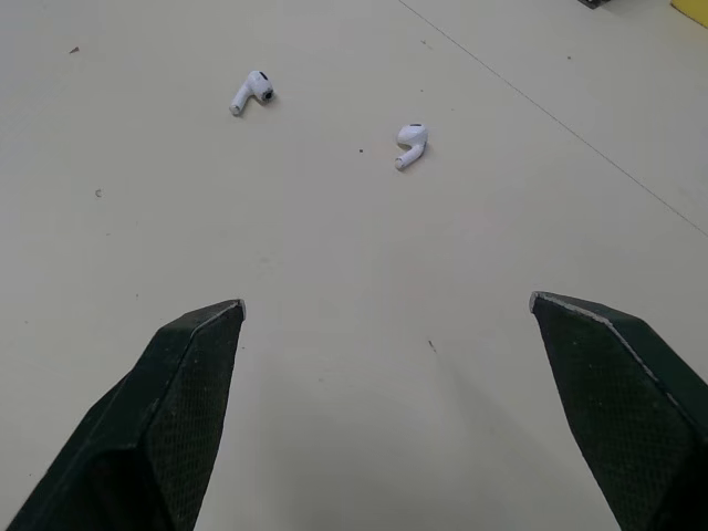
I'd like the distance from the camera to the earbud at (253,92). Measure in mm. Format: JSON -> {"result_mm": 235}
What is the depth value of point (687,367), in mm? Format: JSON -> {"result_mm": 65}
Please compare point (490,59) and point (219,122) and say which is nearer to the camera. Format: JSON -> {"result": "point (219,122)"}
Which is the closer of the two, point (461,418) or point (652,437)? Format: JSON -> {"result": "point (652,437)"}
I want to know how far the earbud at (253,92) is from point (687,367). Measure in mm. Format: JSON -> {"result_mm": 230}
